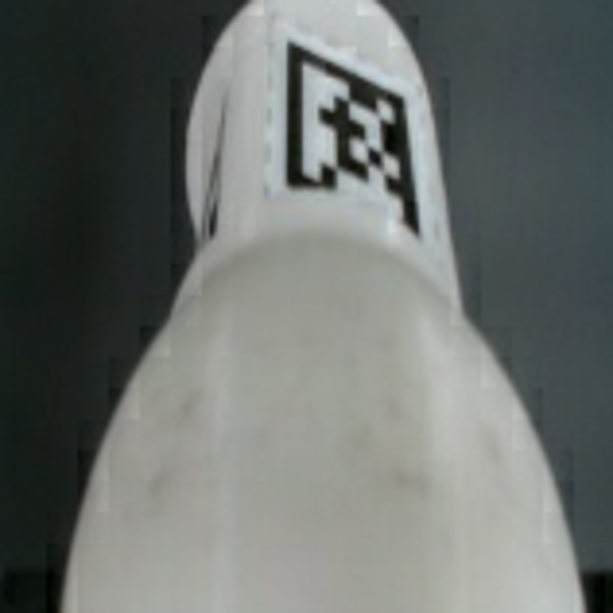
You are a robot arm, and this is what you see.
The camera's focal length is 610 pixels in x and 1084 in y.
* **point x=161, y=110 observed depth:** 20 cm
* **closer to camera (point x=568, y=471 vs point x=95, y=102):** point x=95, y=102
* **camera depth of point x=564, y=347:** 25 cm
